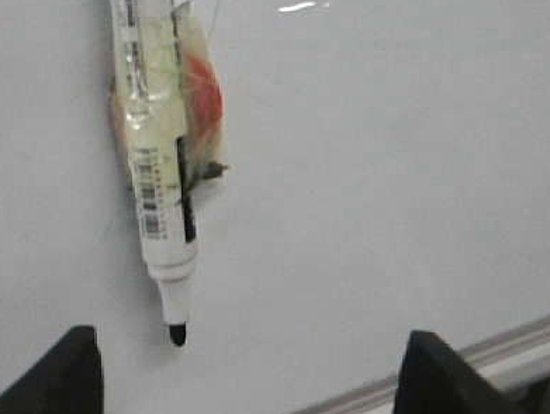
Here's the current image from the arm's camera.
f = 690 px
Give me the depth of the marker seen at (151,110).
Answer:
18.0 cm
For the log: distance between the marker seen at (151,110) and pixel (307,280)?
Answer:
8.0 cm
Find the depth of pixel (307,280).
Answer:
22.6 cm
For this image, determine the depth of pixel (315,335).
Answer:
23.2 cm
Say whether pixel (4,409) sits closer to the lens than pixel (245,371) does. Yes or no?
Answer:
yes
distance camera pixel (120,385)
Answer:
21.9 cm
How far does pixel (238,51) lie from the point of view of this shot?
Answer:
20.2 cm
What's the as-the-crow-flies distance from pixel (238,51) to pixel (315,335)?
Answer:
9.6 cm
